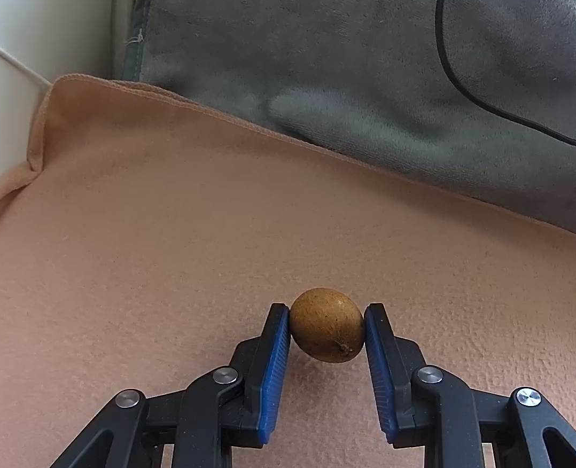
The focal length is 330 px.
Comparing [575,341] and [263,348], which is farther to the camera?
[575,341]

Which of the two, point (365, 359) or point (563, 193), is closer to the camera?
point (365, 359)

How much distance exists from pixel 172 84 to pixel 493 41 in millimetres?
202

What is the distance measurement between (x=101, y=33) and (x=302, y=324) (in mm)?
235

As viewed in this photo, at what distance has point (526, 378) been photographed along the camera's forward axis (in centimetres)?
13.6

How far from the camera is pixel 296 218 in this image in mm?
182

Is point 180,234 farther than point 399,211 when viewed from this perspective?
No

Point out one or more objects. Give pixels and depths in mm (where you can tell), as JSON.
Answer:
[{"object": "black cable", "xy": [440, 33]}, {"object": "peach cloth", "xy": [174, 248], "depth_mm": 152}, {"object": "grey blanket", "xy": [387, 33], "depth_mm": 155}, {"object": "brown kiwi-like fruit", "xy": [327, 324], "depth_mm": 107}]

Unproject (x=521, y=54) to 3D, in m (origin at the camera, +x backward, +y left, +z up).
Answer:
(-0.134, -0.132, 0.106)

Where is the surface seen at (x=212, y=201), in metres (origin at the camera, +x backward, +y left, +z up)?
(-0.177, 0.041, 0.018)

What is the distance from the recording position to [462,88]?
128 mm

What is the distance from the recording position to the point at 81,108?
16.3 cm

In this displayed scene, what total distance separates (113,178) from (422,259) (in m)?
0.187

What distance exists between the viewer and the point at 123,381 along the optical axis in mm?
107

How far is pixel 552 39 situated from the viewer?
4.71 inches

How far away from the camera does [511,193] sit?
0.194 m

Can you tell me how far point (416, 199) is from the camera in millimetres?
212

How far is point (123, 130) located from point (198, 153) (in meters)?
0.052
